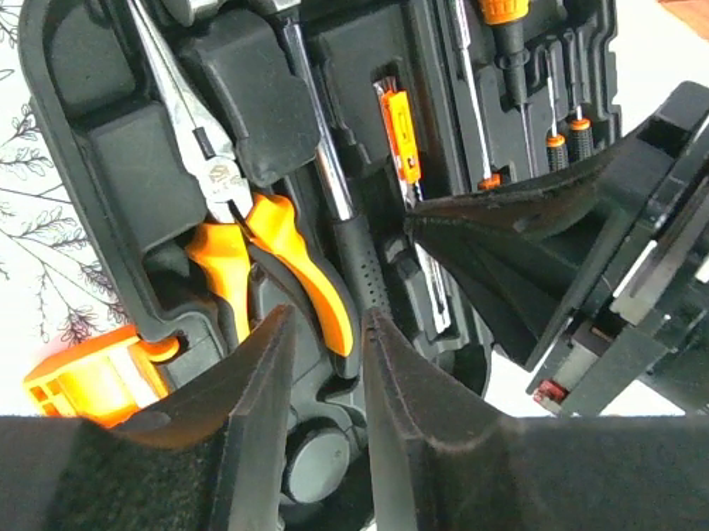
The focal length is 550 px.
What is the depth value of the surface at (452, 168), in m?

The depth is 0.232 m.

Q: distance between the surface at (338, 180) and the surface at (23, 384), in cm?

Roughly 12.5 cm in a straight line.

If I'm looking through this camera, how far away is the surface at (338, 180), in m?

Around 0.208 m.

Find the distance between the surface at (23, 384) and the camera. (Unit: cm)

Somewhere near 16.5 cm.

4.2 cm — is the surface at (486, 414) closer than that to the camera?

no

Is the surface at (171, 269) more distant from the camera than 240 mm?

no

